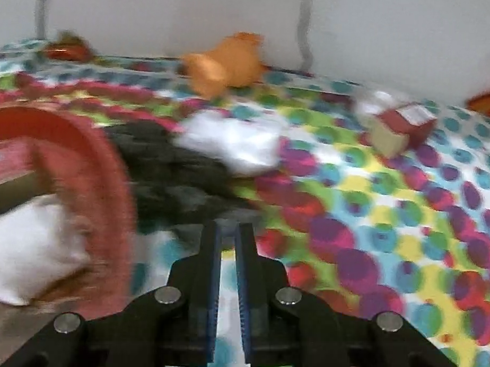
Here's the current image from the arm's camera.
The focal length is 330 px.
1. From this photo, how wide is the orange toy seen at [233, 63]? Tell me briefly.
I'd say 4.6 centimeters.
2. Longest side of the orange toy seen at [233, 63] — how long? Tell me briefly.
I'd say 7.3 centimeters.
